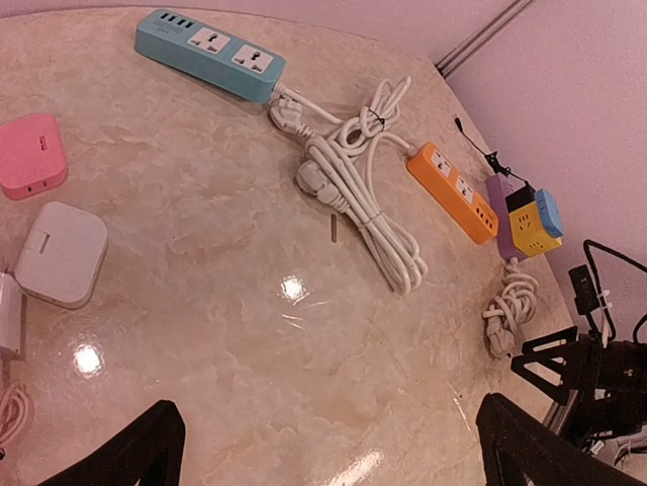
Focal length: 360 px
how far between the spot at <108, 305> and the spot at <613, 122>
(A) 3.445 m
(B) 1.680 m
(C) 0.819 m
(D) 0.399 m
(C)
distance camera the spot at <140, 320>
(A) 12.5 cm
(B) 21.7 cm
(B)
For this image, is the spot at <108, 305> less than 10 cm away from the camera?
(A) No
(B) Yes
(A)
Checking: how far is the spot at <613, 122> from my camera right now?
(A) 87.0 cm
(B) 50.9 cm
(B)
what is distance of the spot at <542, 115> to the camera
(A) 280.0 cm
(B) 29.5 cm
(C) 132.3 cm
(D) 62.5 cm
(D)
